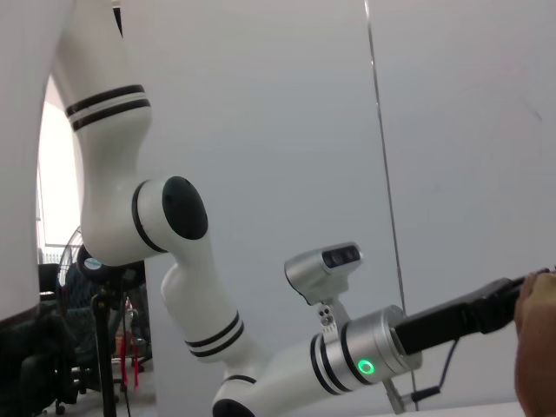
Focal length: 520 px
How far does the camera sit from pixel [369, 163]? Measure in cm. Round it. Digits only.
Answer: 82
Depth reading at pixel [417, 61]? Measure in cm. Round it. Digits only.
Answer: 83
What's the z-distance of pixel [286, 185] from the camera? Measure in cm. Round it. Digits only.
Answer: 83
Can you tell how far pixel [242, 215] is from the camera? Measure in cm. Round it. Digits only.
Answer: 83
